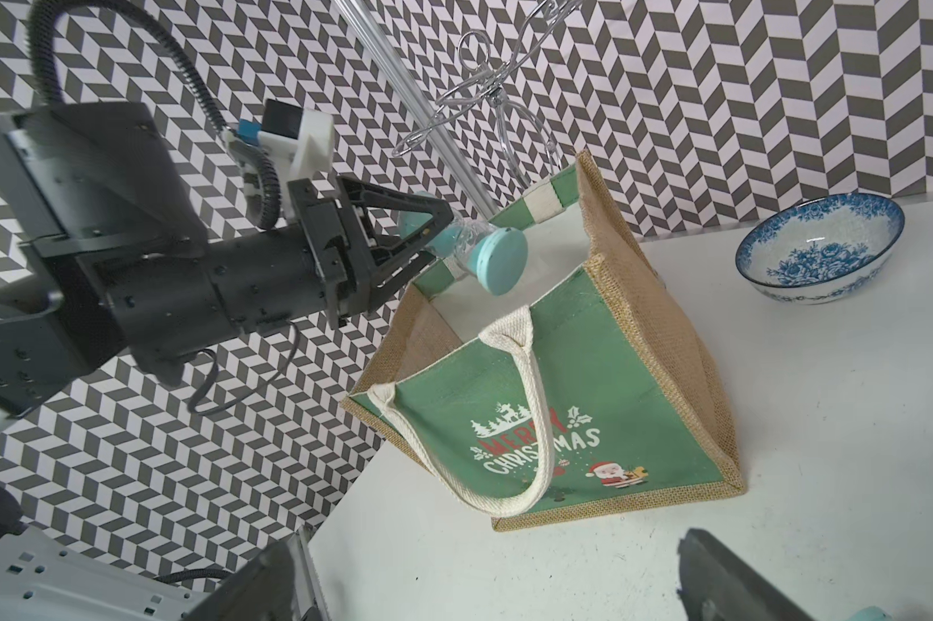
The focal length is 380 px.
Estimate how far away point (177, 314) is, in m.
0.223
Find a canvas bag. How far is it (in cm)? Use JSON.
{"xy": [591, 357], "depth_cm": 25.0}
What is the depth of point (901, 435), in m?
0.271
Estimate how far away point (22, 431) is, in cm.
51.9
